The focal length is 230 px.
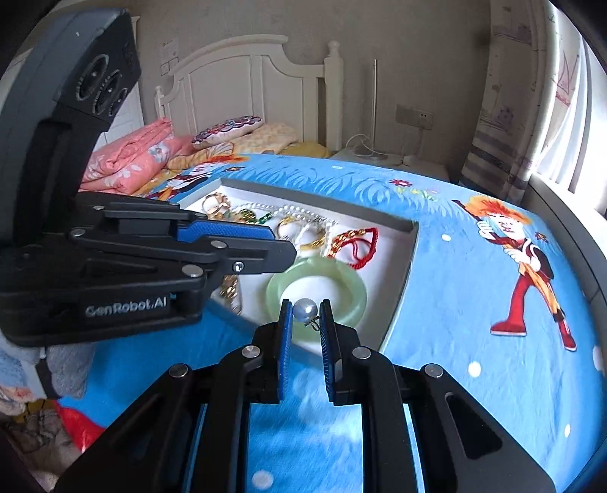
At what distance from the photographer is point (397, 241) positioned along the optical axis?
243 mm

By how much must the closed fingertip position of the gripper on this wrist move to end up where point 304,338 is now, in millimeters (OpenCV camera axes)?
(-1, 24, 26)

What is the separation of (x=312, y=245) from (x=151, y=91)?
2.306m

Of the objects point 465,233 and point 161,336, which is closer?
point 161,336

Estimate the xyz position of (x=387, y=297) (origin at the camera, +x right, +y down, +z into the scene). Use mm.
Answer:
(71, 40, 190)

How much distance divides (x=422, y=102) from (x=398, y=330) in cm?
108.7

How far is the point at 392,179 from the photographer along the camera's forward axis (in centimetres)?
39.1

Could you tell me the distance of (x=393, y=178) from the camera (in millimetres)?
394

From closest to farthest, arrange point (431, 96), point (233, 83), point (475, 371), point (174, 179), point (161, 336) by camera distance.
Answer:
1. point (475, 371)
2. point (161, 336)
3. point (174, 179)
4. point (431, 96)
5. point (233, 83)

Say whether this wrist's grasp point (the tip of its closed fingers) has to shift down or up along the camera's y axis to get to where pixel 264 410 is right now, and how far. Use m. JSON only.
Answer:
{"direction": "down", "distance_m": 0.068}

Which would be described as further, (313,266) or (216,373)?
(313,266)

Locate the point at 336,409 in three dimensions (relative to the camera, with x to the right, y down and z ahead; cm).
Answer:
(2.0, 10.2, 12.5)

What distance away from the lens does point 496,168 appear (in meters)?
0.553

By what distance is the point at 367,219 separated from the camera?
257 mm

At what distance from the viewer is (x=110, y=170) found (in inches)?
29.87

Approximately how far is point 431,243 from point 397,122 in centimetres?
94.7

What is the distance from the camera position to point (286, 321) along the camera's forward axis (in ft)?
0.322

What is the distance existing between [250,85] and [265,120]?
24.5cm

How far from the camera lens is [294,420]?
0.394 feet

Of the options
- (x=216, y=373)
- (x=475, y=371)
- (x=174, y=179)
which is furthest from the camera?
(x=174, y=179)

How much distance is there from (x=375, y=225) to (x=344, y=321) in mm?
135

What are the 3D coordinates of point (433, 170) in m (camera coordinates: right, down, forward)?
(0.555, -0.348, 0.864)

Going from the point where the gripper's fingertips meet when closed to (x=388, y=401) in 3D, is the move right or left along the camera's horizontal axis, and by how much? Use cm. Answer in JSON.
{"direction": "right", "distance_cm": 2.1}

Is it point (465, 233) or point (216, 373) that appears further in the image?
point (465, 233)

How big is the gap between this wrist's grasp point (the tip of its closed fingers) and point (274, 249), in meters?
0.042

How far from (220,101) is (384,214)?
146.3 centimetres

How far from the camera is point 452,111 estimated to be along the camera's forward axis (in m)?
0.767
